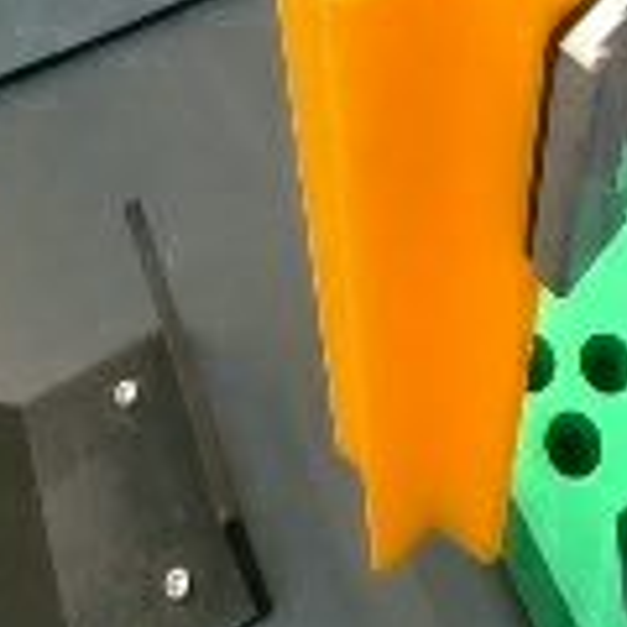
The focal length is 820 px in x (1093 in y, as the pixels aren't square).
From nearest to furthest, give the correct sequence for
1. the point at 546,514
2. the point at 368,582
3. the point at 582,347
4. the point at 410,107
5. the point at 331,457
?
the point at 410,107, the point at 546,514, the point at 582,347, the point at 368,582, the point at 331,457

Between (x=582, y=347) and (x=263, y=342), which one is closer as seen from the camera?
(x=582, y=347)

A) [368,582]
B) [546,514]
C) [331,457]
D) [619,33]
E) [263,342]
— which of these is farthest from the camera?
[263,342]

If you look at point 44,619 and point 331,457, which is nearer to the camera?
point 44,619

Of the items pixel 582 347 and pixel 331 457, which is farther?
pixel 331 457

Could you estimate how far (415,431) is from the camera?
0.608ft

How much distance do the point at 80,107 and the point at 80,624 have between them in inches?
9.15

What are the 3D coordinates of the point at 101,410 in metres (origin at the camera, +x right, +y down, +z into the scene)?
(-0.095, 0.033, 0.388)

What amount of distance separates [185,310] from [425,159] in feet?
0.961

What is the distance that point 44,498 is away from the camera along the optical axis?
373 mm

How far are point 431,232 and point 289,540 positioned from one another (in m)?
0.230

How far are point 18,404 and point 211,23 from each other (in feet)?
0.678

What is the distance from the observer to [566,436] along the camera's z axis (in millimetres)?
321

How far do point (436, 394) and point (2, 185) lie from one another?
13.84 inches

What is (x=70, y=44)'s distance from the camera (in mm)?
495

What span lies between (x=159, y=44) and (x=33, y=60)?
7.1cm

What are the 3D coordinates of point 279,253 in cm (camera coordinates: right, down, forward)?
(-1.6, -2.3, 42.4)

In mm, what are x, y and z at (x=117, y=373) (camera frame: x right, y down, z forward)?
(-90, 21, 395)

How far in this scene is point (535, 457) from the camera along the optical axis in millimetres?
305

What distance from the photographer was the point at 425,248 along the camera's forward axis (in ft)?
0.485

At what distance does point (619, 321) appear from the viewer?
1.066ft

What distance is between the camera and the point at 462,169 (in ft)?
0.450

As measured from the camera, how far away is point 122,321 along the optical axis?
0.417 m
